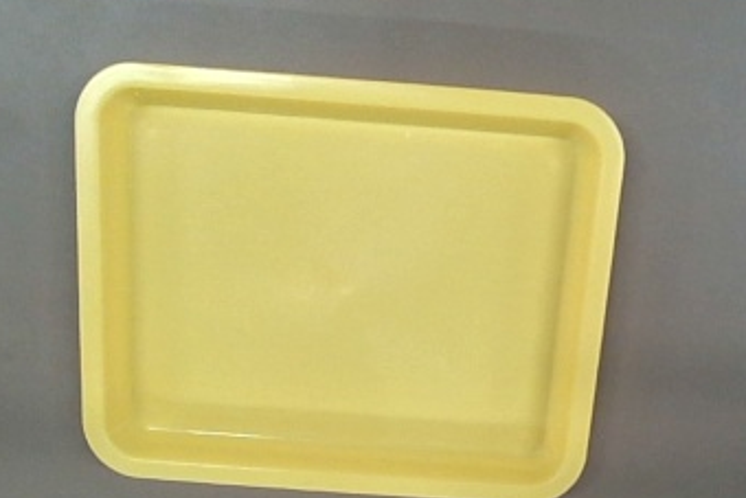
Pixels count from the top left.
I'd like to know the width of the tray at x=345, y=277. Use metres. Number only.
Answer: 0.336
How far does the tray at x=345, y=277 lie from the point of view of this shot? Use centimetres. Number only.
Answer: 56.4
